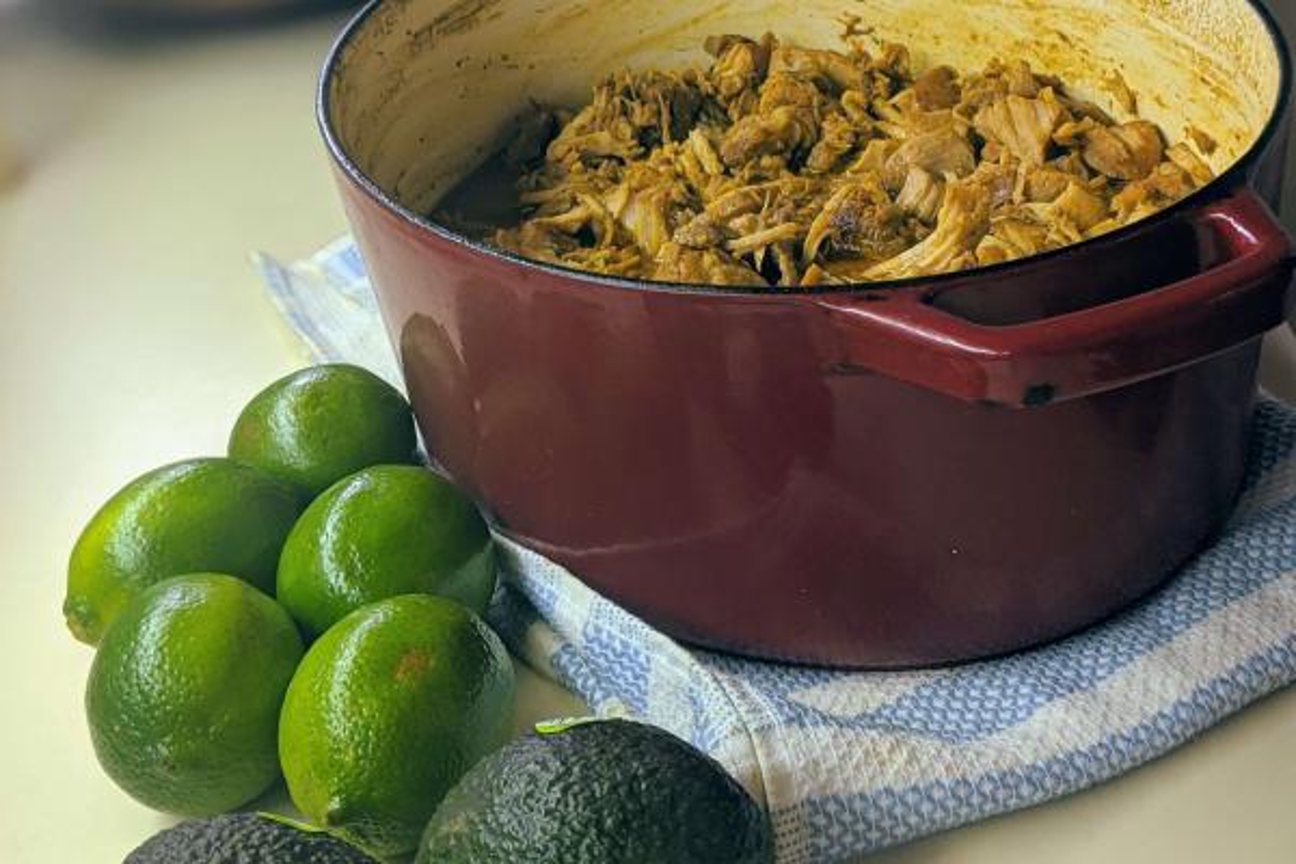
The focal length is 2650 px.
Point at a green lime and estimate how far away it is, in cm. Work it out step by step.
Position in the image: (392, 718)
Opposite edges: (318, 824), (467, 610)
Size in the image = sqrt((467 - 318)**2 + (824 - 610)**2) = 261 px
True size ~ 6.2 cm
Distance = focal length * true size / size in the image = 2650 * 6.2 / 261 = 63.0 cm
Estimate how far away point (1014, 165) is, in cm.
73.7
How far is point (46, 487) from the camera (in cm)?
80.6
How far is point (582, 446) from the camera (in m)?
0.66
